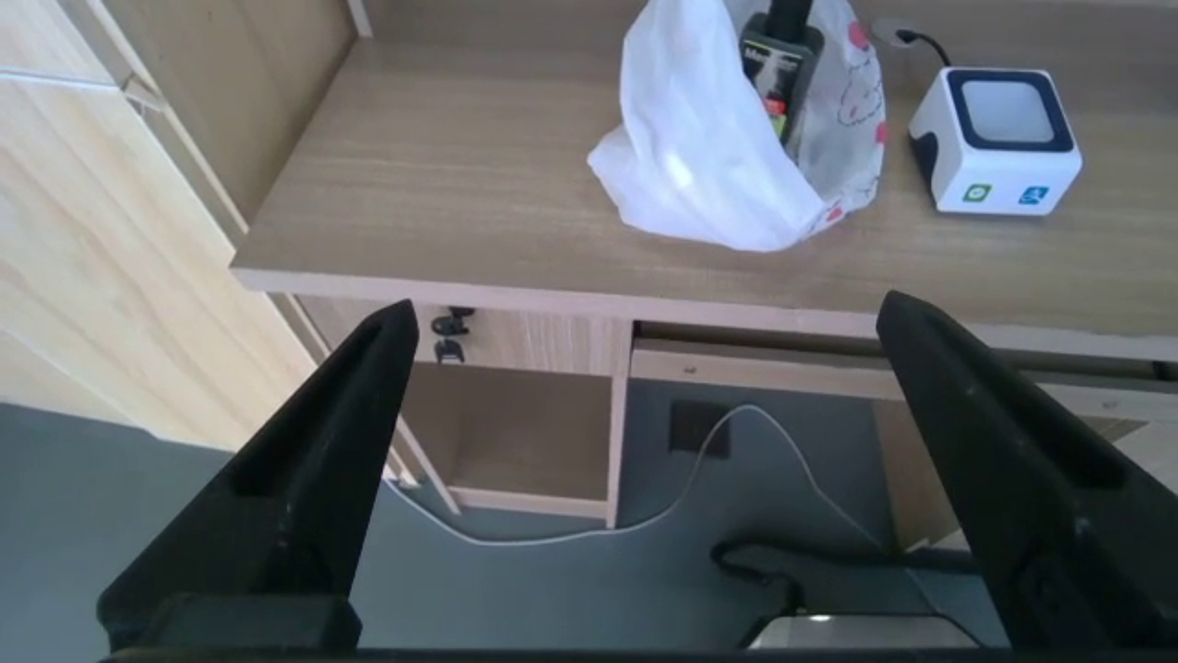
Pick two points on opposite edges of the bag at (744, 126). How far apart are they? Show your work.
Physical span ≈ 21.6 cm
Opposite edges: (621, 126), (886, 126)
Apparent span = 886 - 621 = 265 px
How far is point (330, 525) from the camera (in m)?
0.088
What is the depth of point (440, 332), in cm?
48.6
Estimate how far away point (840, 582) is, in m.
0.980
